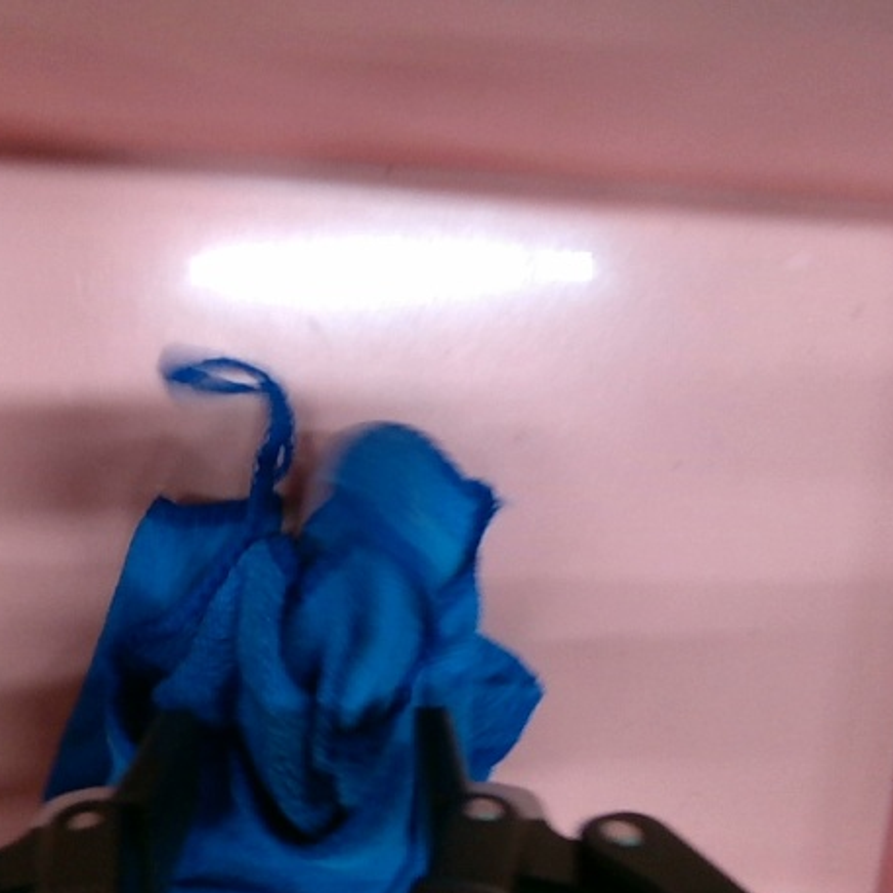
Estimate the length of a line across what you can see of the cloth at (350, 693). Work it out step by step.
Physical size ≈ 10.2 cm
Edges: (104, 623), (515, 741)
Size in the image = √((515 − 104)² + (741 − 623)²) = 428 px
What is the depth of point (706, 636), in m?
0.204
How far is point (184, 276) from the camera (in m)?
0.178
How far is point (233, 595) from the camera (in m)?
0.161
